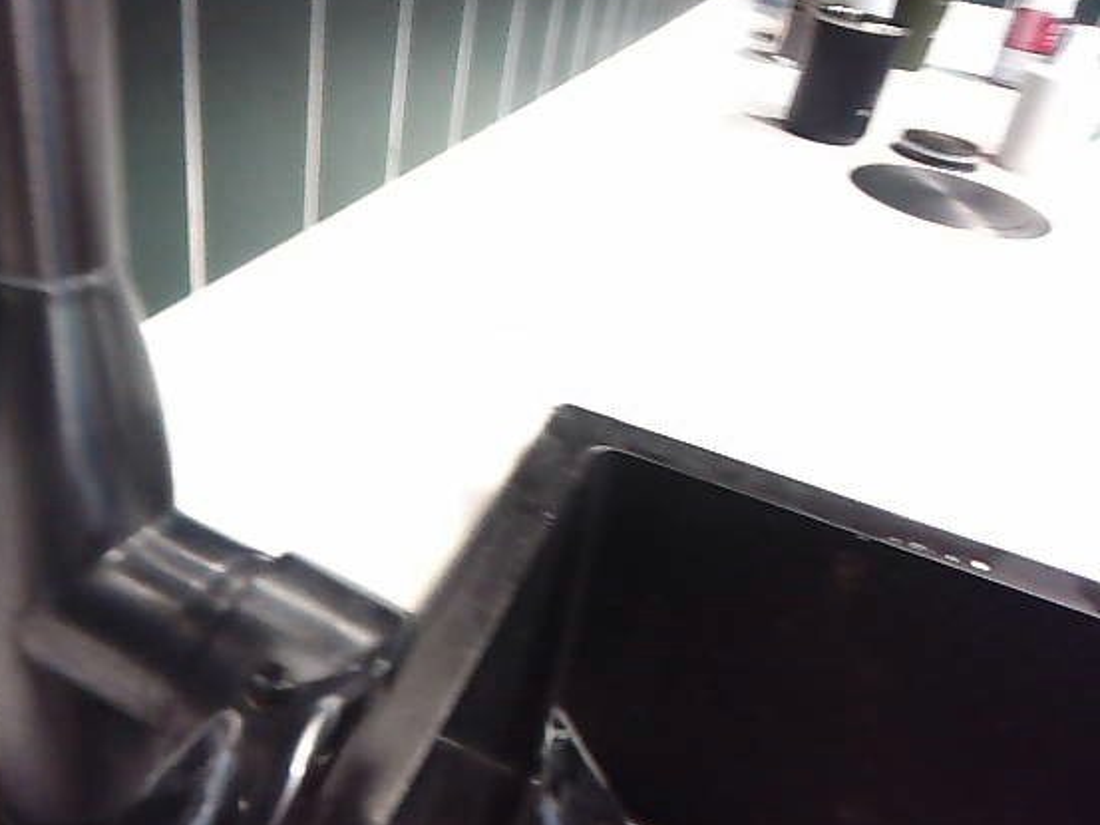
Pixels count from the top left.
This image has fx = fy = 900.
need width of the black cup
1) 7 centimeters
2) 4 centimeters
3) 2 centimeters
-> 1) 7 centimeters
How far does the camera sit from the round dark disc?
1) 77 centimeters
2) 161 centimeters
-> 1) 77 centimeters
